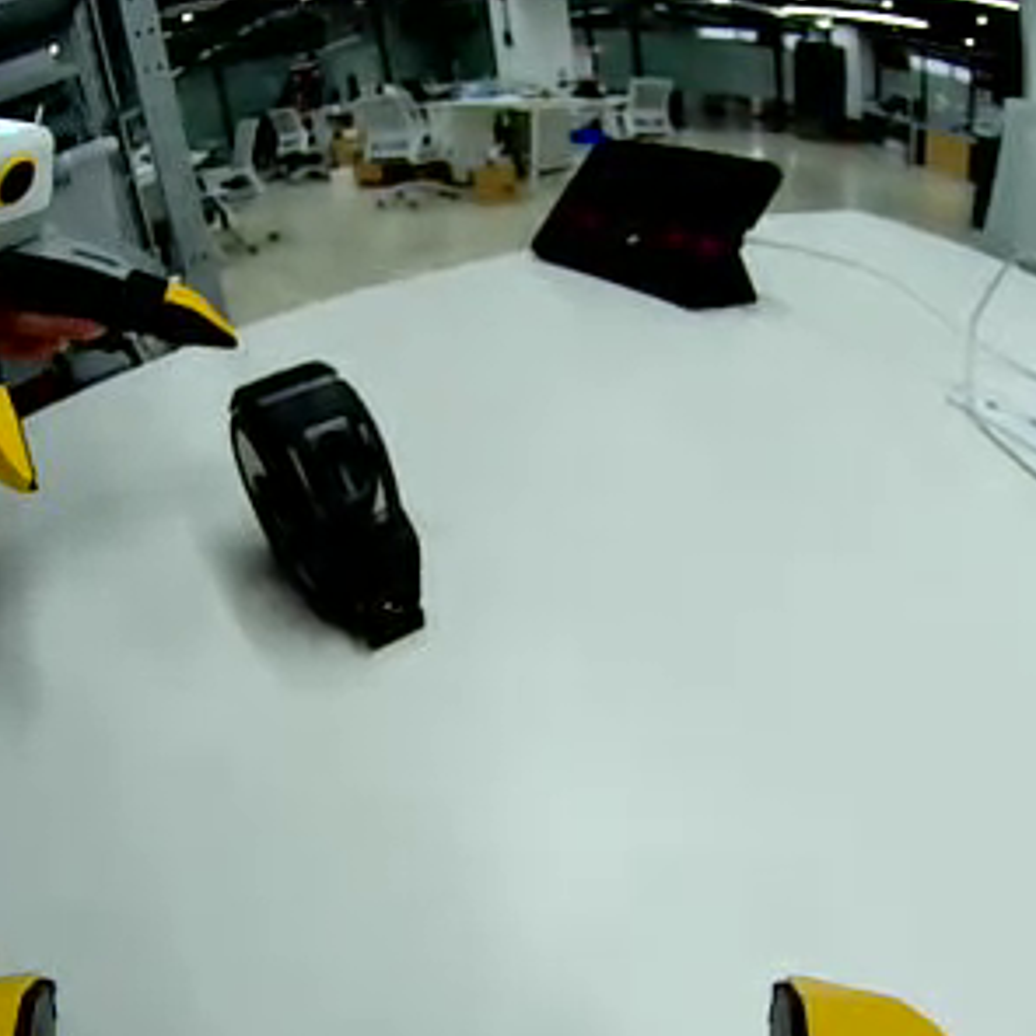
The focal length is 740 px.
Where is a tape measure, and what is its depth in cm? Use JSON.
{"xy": [327, 505], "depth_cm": 25.4}
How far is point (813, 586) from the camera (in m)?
0.27
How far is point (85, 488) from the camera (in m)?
0.41
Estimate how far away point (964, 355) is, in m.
0.43
